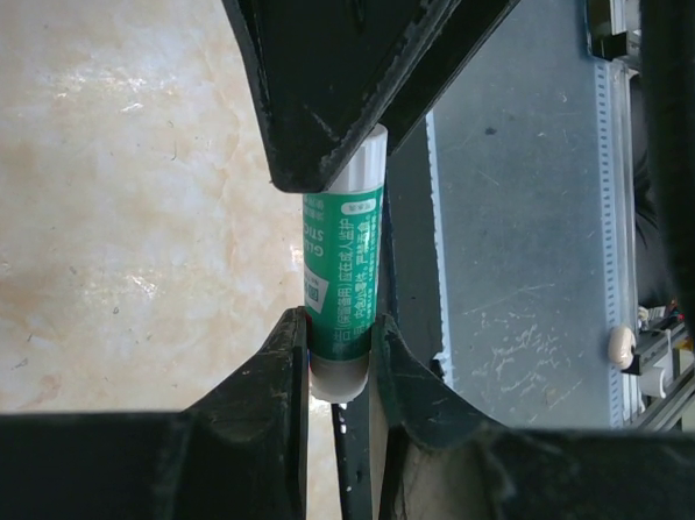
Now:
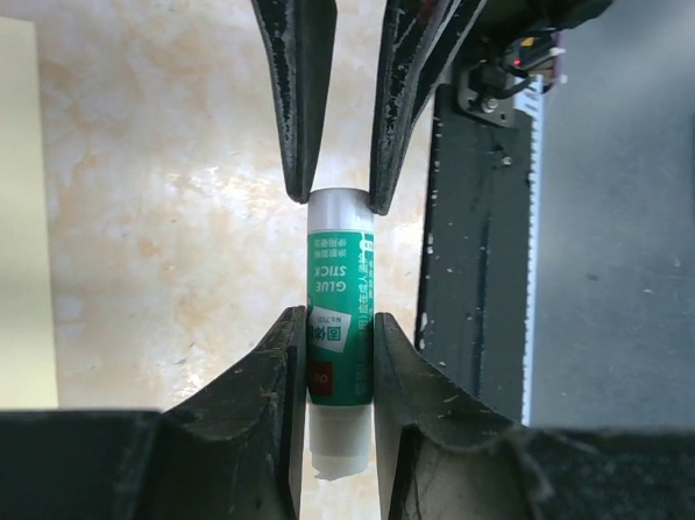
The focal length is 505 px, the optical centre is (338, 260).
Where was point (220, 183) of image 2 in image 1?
[0, 101]
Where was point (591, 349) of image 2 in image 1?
[496, 209]
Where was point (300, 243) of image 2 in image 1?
[151, 164]
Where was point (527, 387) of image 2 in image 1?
[441, 266]
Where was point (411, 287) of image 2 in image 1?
hidden
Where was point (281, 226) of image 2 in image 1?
[114, 146]
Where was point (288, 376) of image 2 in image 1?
on the gripper
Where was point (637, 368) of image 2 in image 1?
[537, 216]
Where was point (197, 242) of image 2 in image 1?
out of view
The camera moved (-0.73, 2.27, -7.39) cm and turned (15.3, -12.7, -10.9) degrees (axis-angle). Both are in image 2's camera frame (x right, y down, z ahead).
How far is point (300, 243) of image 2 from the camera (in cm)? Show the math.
Match in image 1: (151, 164)
Lens distortion: small
Corrected for the turn = (151, 164) rotated by (-15.3, 12.7, 10.9) degrees = (280, 280)
Shift in y = 280 - 243 = 37 px
Pixels from centre = 280 - 260 = 20 px
Depth = (focal length * move down - pixels from centre * move ahead) / shift = (505 * 2.27 - 20 * (-7.39)) / 37 = (1146.35 - (-147.8)) / 37 = 1294.15 / 37 = 35.0 cm
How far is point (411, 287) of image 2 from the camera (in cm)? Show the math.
Match in image 1: hidden, so can't triangulate
Estimated depth: about 40.4 cm
